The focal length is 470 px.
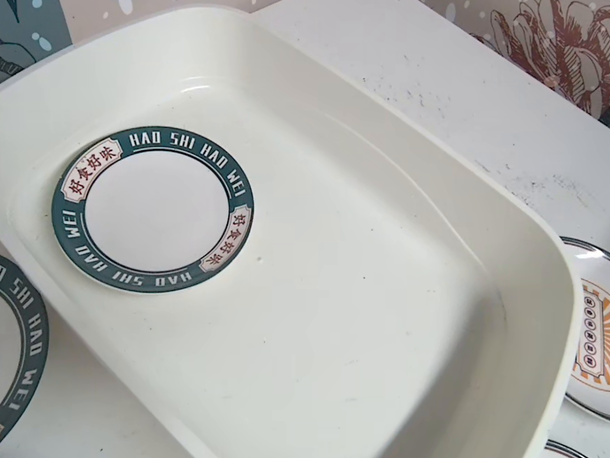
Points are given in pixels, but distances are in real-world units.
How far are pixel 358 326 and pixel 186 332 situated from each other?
149 mm

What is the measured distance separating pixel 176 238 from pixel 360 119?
211 millimetres

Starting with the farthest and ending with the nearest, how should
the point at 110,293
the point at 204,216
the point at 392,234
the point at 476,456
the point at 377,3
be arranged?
the point at 377,3, the point at 392,234, the point at 204,216, the point at 110,293, the point at 476,456

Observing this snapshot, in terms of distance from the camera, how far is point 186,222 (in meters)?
0.435

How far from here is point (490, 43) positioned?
79.8cm

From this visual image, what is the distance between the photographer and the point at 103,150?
0.444 m

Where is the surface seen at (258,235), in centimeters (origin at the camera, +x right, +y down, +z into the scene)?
(-4.6, 0.6, 45.0)

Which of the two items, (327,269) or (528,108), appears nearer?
(327,269)

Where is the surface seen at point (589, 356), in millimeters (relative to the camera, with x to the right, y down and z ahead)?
(263, 111, 461)

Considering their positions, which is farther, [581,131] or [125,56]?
[581,131]

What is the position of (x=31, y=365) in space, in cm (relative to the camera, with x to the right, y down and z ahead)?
(-20.3, 9.4, 33.4)

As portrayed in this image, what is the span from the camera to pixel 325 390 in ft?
1.261

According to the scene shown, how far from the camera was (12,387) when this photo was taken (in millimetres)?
328

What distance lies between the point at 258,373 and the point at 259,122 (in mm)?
267

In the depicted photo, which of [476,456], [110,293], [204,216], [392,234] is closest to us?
[476,456]

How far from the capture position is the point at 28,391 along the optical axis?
1.057ft

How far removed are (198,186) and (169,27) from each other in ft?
0.517

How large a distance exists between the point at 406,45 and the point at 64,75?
0.471 m

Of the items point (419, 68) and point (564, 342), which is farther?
point (419, 68)

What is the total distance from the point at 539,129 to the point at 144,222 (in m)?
0.515

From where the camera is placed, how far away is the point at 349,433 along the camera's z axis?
0.370 m

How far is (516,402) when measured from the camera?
0.358m

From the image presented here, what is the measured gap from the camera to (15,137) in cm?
39.0
